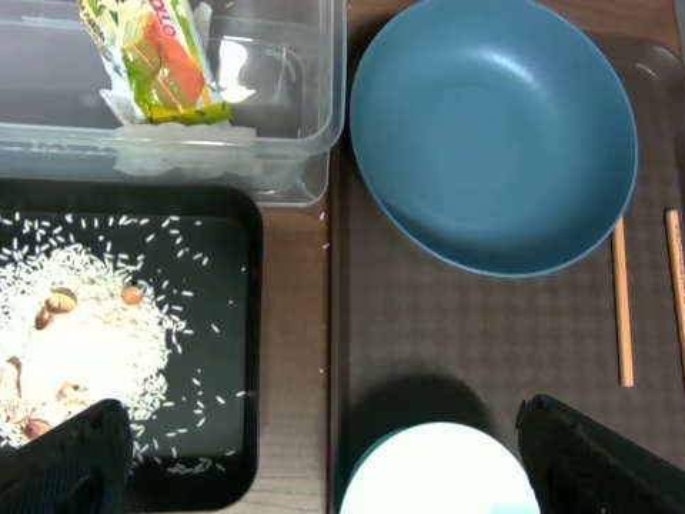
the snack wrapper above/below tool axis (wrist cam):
Up: 7.1 cm
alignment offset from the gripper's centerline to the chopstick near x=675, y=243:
Right: 27.4 cm and down: 7.5 cm
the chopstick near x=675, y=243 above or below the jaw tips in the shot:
Above
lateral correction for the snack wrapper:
Left
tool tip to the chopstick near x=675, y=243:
38.1 cm
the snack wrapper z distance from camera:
25.2 cm
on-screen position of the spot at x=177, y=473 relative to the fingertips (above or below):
Below
